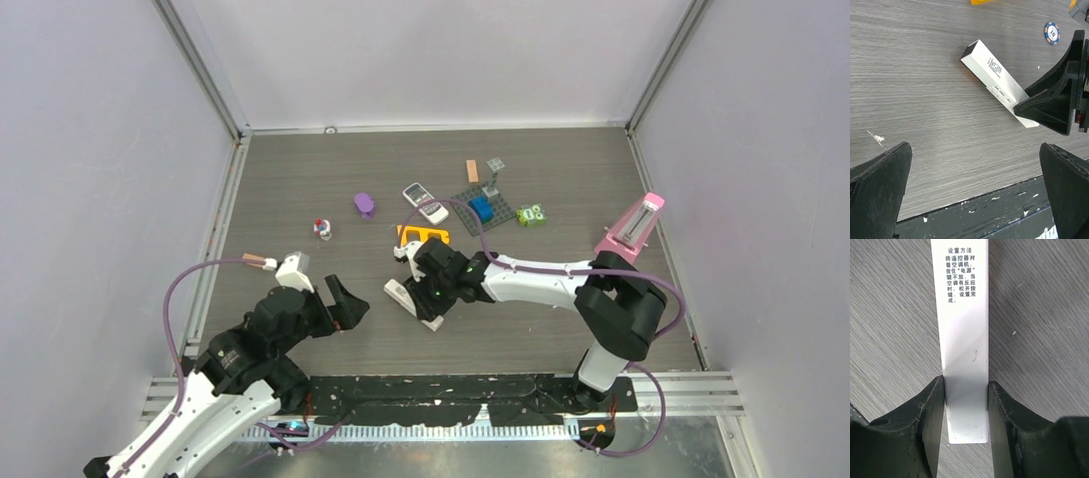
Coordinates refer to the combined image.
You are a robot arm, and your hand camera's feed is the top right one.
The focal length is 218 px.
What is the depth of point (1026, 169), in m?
0.366
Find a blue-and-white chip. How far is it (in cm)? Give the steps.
Pixel: (1052, 33)
Opposite edges: (1051, 22), (1051, 45)
Span in pixels = 45 − 22 = 23 px
Actual span ≈ 4.1 cm
Distance = focal length × actual span / span in pixels = 218 × 4.1 / 23 = 38.9 cm
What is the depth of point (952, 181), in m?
0.291
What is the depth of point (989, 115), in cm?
32.3
